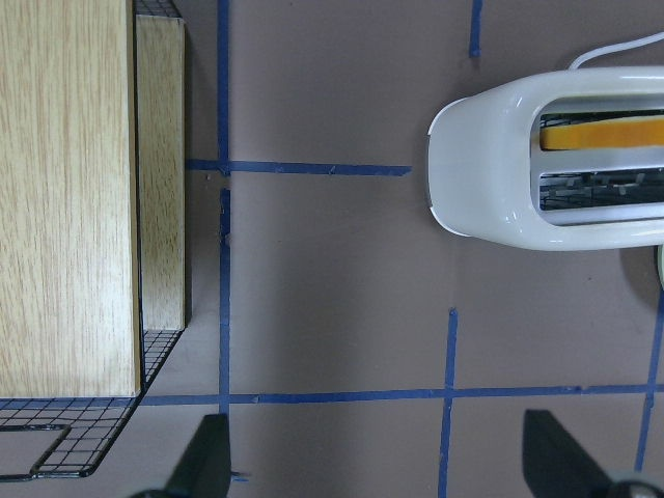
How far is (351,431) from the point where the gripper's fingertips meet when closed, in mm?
382

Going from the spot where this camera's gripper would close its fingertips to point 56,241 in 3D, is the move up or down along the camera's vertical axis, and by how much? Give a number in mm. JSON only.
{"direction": "up", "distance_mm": 63}

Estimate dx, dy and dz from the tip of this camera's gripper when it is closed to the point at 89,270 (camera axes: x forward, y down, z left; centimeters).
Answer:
(13.0, -4.6, 16.0)

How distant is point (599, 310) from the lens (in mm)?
532

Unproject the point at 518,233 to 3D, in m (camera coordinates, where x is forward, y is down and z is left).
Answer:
(0.339, -0.012, -0.129)

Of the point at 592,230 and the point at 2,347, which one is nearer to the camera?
the point at 2,347

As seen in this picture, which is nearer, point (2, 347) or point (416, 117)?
point (2, 347)

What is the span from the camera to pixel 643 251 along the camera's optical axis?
0.529 m

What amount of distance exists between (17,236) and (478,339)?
0.430 metres

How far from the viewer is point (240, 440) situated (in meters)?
0.505

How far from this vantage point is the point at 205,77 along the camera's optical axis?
0.448m

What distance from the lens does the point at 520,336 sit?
52.5 cm

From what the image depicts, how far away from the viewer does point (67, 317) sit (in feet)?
0.960

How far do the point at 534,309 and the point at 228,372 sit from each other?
0.333 m

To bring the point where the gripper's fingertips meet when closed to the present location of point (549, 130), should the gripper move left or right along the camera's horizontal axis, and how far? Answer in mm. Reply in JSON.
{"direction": "right", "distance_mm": 137}

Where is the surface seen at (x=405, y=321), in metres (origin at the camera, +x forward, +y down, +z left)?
(0.507, 0.074, -0.074)

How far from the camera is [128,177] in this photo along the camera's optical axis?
28.5 cm

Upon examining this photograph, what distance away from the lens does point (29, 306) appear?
0.289 m

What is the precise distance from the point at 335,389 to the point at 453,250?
0.630ft

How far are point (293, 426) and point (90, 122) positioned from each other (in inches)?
14.21

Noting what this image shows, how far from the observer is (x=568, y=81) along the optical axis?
32.3cm

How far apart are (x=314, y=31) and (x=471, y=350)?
0.362 m

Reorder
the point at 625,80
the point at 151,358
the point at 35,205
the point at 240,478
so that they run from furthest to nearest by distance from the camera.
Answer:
the point at 240,478, the point at 151,358, the point at 625,80, the point at 35,205

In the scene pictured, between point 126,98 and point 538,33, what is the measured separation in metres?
0.403

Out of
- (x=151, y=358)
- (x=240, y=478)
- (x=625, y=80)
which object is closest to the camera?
(x=625, y=80)

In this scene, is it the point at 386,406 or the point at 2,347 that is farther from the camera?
the point at 386,406

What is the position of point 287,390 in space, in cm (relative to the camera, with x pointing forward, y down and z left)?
(50.2, 14.6, 4.9)
